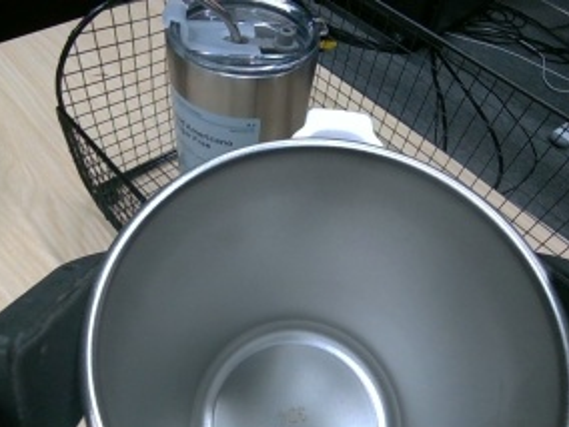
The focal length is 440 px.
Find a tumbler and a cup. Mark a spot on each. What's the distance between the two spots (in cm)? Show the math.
Tumbler: pixel (243, 85), depth ≈ 22.7 cm
Cup: pixel (327, 331), depth ≈ 10.9 cm
Gap across the image ≈ 10.8 cm
Depth gap = 22.7 − 10.9 = 11.8 cm
Distance = √(gap across the image² + depth gap²) = √(10.8² + 11.8²) = 16.0 cm
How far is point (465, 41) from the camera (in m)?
1.805
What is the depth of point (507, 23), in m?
1.926
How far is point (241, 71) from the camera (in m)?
0.223
